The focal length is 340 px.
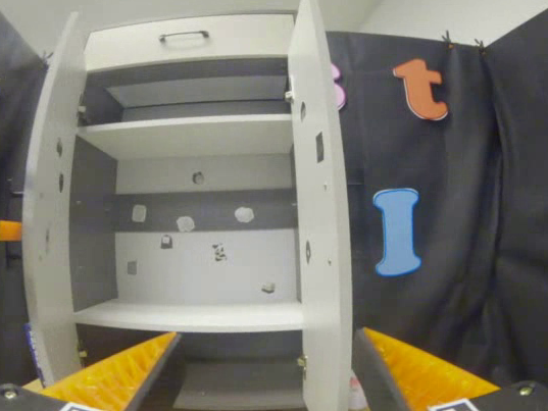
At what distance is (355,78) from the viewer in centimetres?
107.0

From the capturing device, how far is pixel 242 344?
0.899 m

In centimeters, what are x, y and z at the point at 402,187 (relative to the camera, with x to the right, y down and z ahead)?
(42.6, -6.8, 102.1)

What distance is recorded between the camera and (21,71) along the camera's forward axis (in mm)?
907

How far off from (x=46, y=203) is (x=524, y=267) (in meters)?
1.358

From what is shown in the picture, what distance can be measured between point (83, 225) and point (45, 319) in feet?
1.065

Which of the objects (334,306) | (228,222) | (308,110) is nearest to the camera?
(334,306)

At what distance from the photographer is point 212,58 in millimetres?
648

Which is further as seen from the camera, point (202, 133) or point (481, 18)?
point (481, 18)

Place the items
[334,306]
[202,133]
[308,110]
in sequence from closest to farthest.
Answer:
[334,306] → [308,110] → [202,133]

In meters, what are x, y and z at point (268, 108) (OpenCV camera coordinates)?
(-0.015, -0.332, 0.948)

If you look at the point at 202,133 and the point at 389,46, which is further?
the point at 389,46

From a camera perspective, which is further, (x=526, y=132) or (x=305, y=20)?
(x=526, y=132)

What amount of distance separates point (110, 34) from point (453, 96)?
1165 millimetres

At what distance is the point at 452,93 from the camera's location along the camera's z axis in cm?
104.6

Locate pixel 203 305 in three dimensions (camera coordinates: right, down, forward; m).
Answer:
(-0.184, 0.299, 0.809)

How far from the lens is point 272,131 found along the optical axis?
753mm

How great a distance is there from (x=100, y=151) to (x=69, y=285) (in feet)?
1.394

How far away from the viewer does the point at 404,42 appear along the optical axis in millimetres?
1093

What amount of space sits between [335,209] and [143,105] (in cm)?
78.9

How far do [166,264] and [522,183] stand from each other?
1.214 m

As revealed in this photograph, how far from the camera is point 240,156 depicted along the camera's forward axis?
93.6 centimetres

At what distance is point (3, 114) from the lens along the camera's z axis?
83.7 cm
